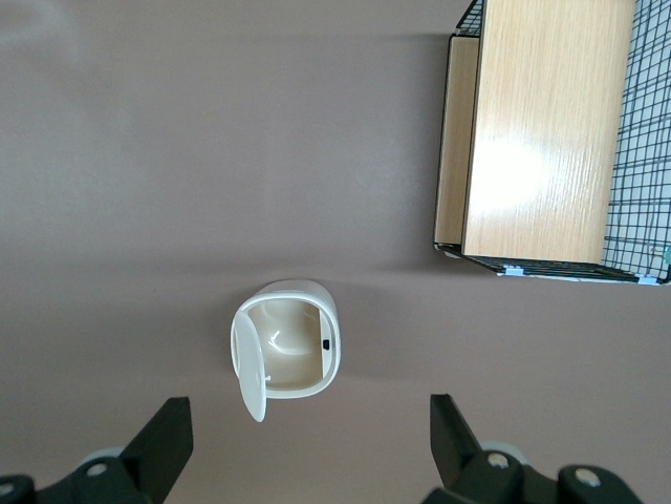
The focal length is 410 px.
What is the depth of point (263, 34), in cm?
57.9
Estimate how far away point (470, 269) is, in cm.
61.5
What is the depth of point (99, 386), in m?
0.638
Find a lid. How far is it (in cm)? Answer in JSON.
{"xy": [247, 343], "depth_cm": 47.8}
